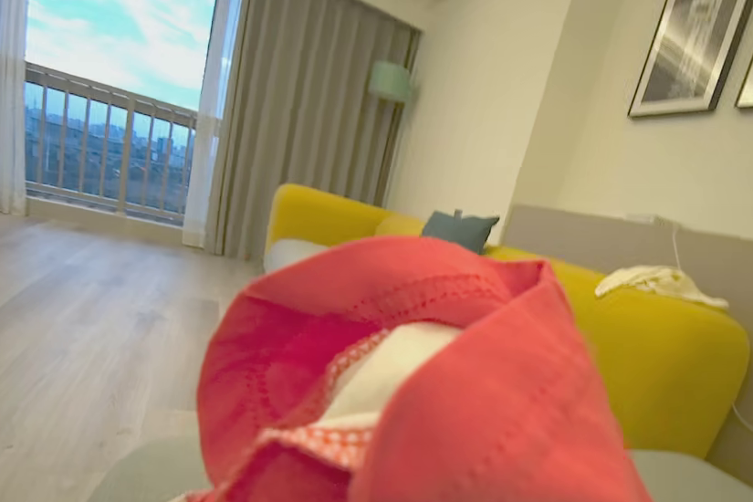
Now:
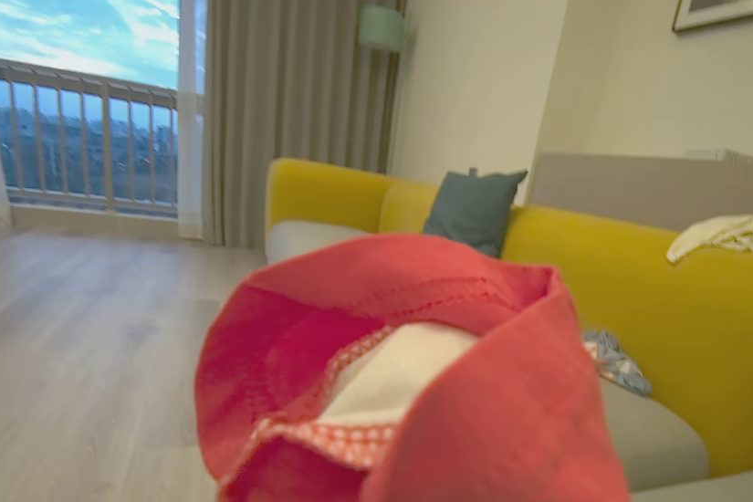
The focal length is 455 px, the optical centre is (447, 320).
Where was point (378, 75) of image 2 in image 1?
[383, 120]
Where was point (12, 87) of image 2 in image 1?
[45, 91]
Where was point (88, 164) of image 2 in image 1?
[106, 169]
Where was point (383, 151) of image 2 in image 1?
[380, 188]
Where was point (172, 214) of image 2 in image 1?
[177, 222]
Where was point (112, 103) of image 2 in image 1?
[136, 117]
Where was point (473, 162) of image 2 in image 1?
[458, 204]
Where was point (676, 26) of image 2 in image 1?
[631, 113]
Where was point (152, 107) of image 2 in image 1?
[173, 124]
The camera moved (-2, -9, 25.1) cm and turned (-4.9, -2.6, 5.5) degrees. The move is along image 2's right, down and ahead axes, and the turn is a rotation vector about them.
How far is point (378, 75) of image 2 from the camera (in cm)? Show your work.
Same point in image 1: (383, 120)
Lens distortion: small
Without the rotation = (383, 120) rotated by (4.9, 2.6, -5.5) degrees = (380, 80)
Parallax in y = 80 − 75 = 5 px, too small to triangulate
Depth by eye ≈ 333.9 cm
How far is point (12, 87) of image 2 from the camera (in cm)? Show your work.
Same point in image 1: (45, 91)
Lens distortion: too large to triangulate
Depth by eye ≈ 258.6 cm
